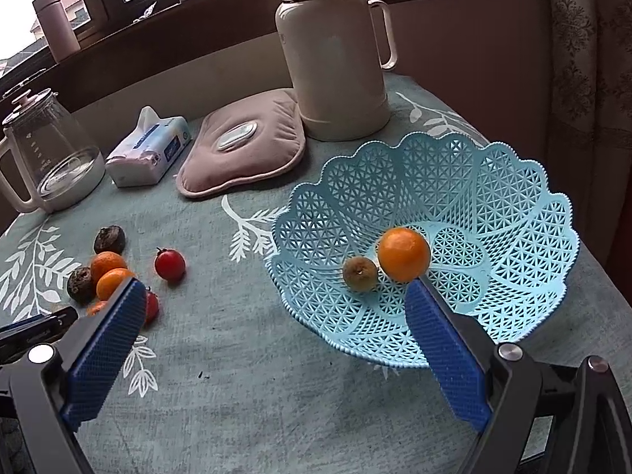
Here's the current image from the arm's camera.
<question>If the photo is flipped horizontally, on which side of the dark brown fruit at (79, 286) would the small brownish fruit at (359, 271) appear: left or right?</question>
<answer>left</answer>
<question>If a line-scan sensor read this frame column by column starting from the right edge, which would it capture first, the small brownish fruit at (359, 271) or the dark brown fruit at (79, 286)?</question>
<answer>the small brownish fruit</answer>
